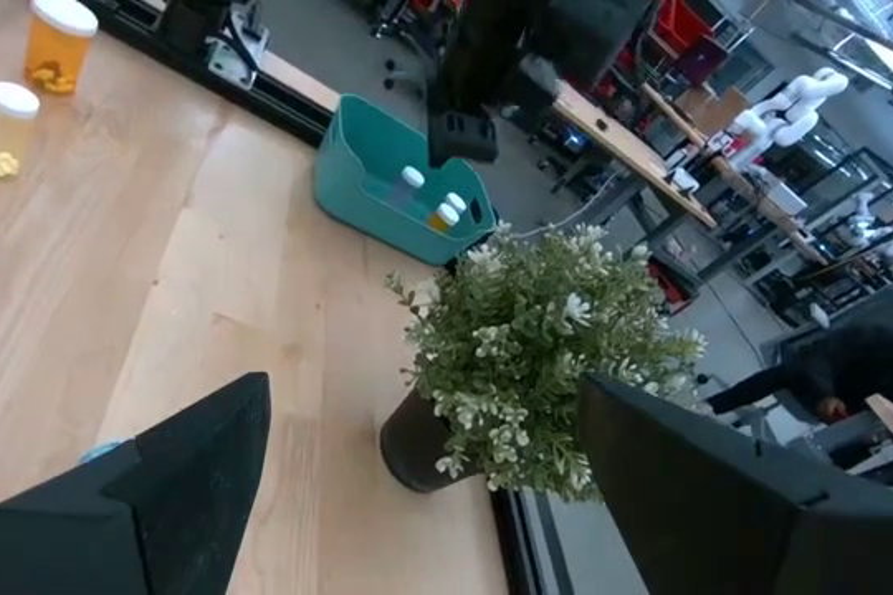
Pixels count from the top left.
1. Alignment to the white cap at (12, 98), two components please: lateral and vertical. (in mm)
For a straight-on approach to the white cap at (12, 98), shift the end effector 232 millimetres to the left and 58 millimetres up.
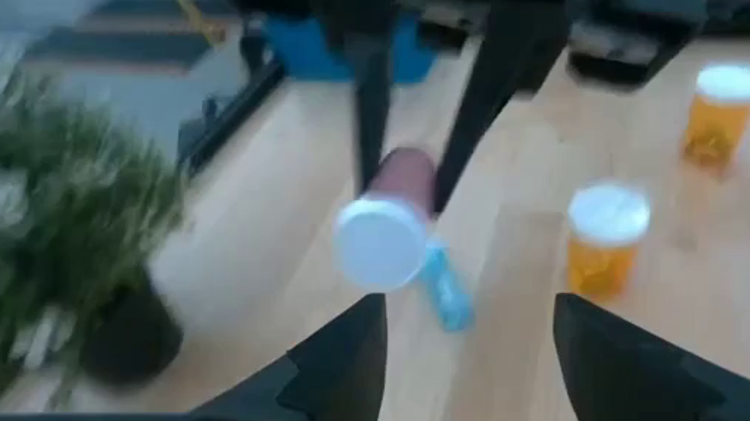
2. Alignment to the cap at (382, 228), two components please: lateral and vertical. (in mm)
For a straight-on approach to the cap at (382, 228), shift the end effector 23 millimetres to the left and 12 millimetres up.
